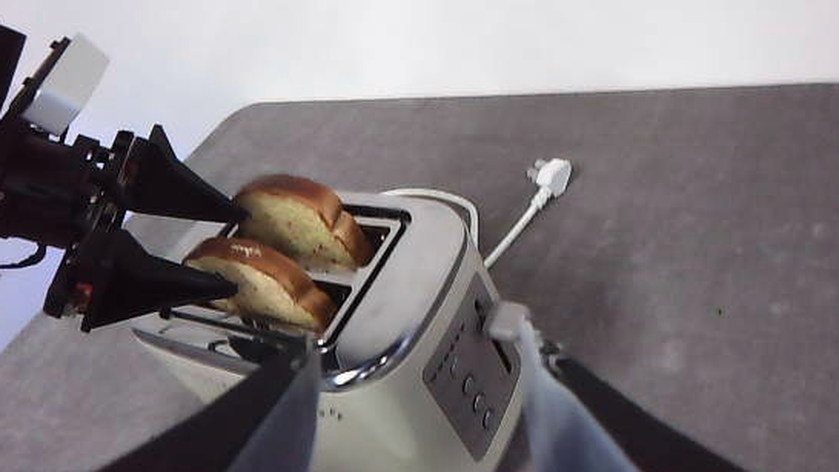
Compared with the brown crust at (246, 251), which side edge of the frame is the toaster closer to, right or left?
(A) left
(B) right
=> (B)
Suppose a calibration error shifted a marker from the toaster to the brown crust. In which direction is the shift, right or left?
(A) left
(B) right
=> (A)
In OpenGL-style texture coordinates with v = 0 at the bottom of the image, which has the greater v, the brown crust or the toaster?
(A) the toaster
(B) the brown crust
=> (B)
